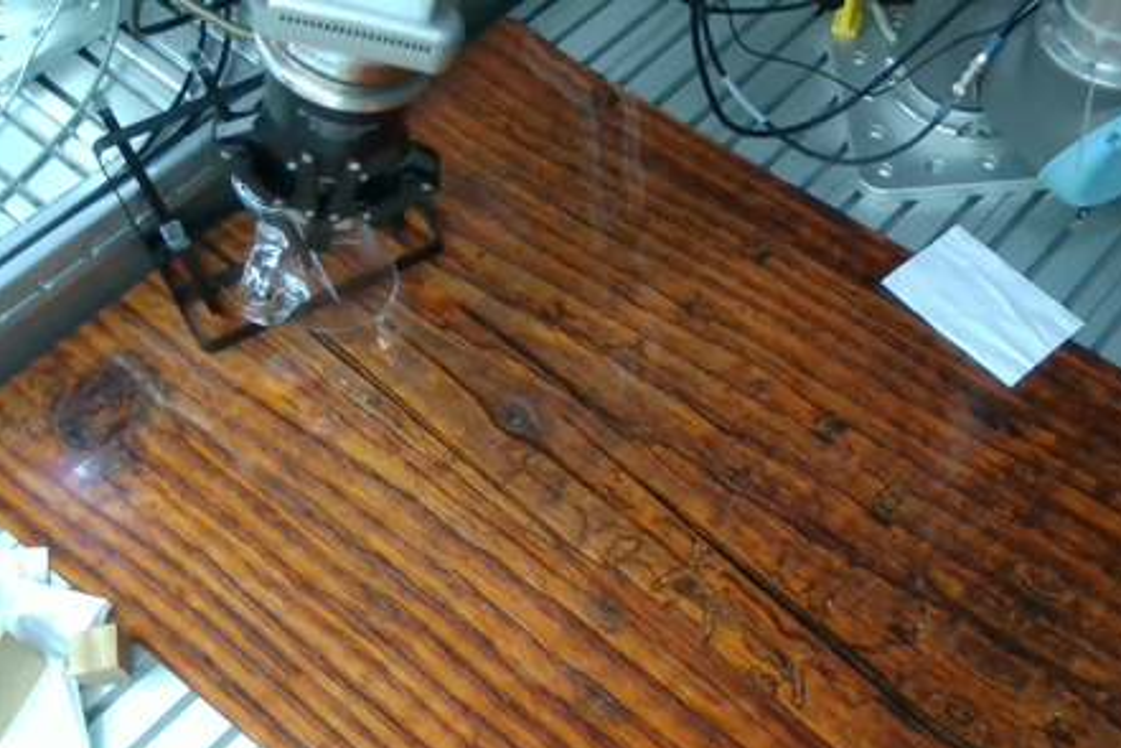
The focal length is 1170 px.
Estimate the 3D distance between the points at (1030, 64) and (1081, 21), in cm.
6.4
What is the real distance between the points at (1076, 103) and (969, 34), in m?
0.12
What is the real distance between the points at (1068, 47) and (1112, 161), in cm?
8.9
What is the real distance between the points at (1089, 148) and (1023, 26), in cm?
11.5
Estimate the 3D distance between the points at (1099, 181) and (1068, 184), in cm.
2.4
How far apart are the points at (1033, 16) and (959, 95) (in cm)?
10.6
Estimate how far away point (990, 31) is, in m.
0.90
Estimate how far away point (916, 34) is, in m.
0.97
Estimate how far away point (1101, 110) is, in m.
0.83
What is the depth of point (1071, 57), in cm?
82.1
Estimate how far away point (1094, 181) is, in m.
0.87
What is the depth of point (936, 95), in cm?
98.9
